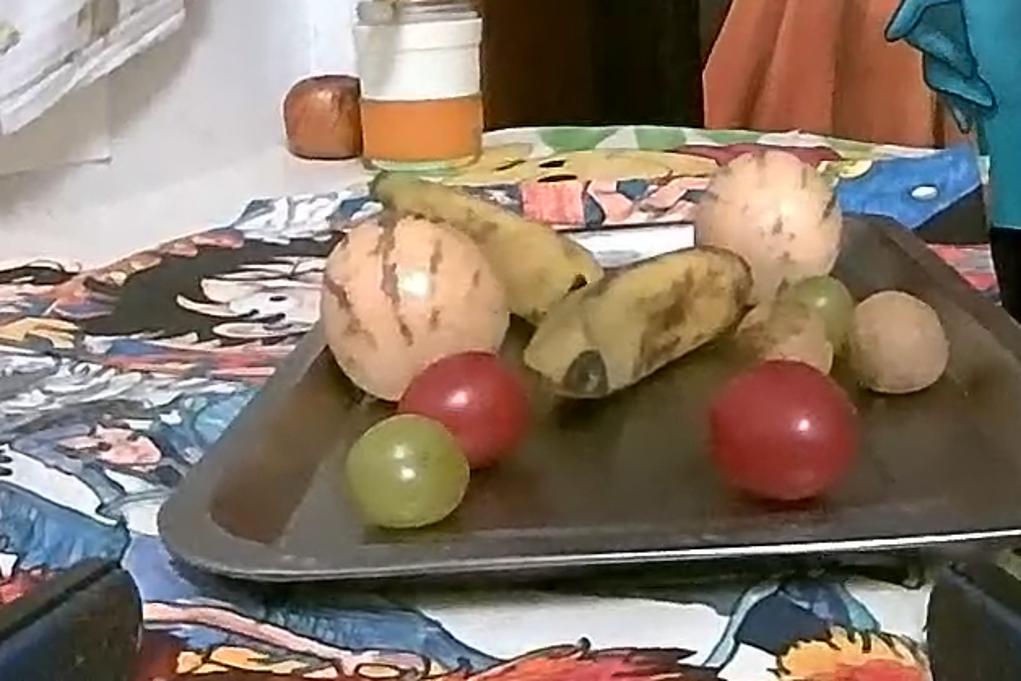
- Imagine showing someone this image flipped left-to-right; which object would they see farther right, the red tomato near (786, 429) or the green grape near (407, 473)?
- the green grape
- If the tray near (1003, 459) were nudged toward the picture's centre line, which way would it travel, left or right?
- left
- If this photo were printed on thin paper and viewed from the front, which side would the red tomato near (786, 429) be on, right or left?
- right
